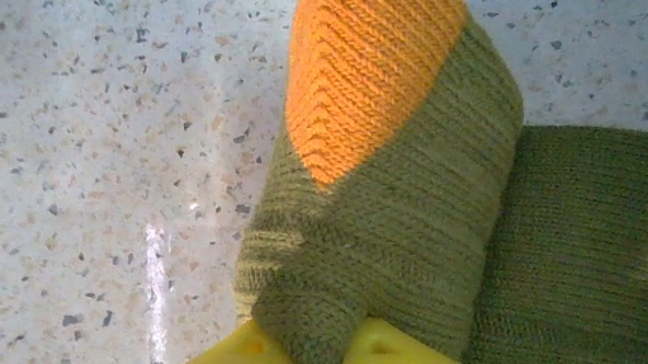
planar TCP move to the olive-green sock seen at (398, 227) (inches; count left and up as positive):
(-0.5, 0.8)
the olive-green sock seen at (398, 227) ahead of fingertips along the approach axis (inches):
0.4
